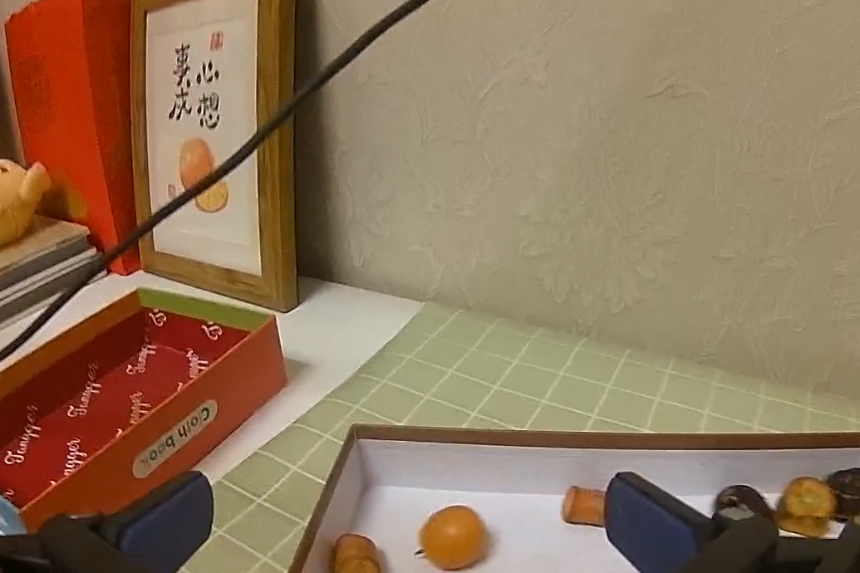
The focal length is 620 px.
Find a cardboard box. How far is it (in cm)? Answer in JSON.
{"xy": [115, 407], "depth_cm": 44.7}
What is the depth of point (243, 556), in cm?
31.3
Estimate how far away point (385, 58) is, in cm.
49.3
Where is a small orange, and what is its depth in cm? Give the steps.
Pixel: (451, 538)
Edges: (424, 553), (483, 524)
Size in pixels = √((483 − 424)² + (553 − 524)²) = 66 px
Real size ≈ 3.3 cm
Distance from the camera = focal length × real size / size in pixels = 620 × 3.3 / 66 = 31.0 cm
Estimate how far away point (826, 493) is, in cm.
27.7
